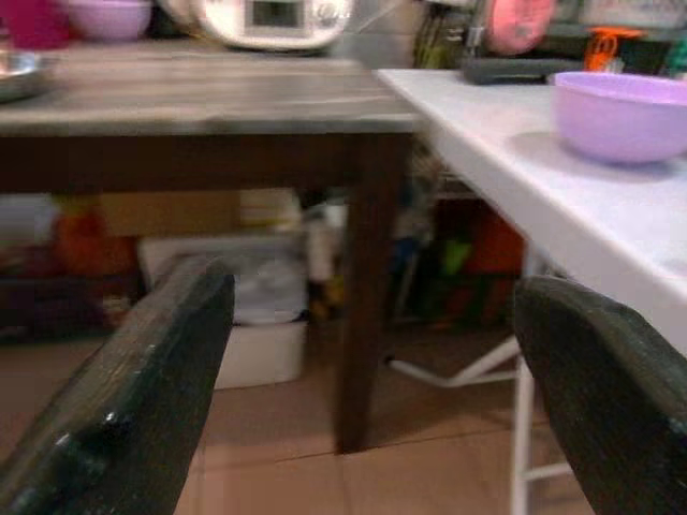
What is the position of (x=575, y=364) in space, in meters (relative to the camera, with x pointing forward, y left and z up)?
(0.079, -0.041, -0.020)

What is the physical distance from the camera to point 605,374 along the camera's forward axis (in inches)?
2.79

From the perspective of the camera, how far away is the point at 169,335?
2.66 inches

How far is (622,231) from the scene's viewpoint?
0.298 meters

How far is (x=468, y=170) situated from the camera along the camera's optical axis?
1.527 ft

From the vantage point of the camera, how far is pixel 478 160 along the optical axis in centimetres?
44.5

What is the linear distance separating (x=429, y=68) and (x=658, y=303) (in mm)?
875

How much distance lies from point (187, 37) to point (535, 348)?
39.27 inches

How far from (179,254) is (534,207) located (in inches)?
33.31

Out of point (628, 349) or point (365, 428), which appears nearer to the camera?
point (628, 349)

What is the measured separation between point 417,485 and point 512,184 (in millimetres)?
696

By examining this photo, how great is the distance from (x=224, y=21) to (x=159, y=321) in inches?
32.71

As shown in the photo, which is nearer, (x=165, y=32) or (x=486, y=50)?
(x=486, y=50)

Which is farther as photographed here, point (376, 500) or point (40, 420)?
point (376, 500)

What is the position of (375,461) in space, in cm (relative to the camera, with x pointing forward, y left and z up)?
(88.9, -5.4, -42.3)

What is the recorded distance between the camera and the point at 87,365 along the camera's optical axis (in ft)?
0.208

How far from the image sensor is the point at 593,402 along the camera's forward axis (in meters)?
0.074

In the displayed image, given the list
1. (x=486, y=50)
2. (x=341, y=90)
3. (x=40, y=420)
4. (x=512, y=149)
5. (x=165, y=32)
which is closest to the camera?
(x=40, y=420)

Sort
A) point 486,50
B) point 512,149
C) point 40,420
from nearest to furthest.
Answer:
1. point 40,420
2. point 512,149
3. point 486,50

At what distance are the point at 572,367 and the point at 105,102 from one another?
0.534 m

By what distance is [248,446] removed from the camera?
2.957ft

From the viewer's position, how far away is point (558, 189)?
13.95 inches

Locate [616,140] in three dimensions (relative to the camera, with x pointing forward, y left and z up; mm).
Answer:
(375, -231, 99)
